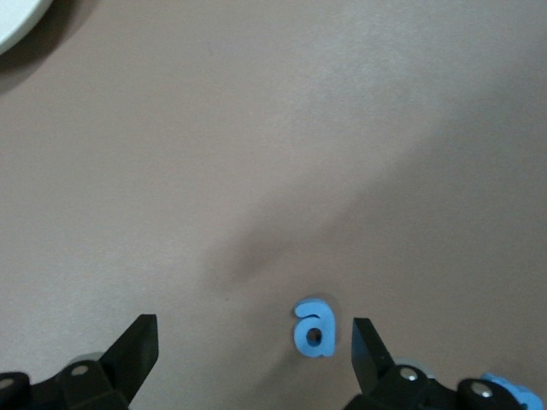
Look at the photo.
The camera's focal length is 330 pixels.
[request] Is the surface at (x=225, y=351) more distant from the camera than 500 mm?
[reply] No.
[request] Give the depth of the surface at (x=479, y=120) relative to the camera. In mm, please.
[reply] 198 mm.
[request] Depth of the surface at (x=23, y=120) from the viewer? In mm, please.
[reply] 198 mm.
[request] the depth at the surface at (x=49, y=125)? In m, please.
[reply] 0.198 m.
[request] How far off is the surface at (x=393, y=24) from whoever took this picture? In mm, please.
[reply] 197 mm.
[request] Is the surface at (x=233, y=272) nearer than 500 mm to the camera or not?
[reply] Yes.
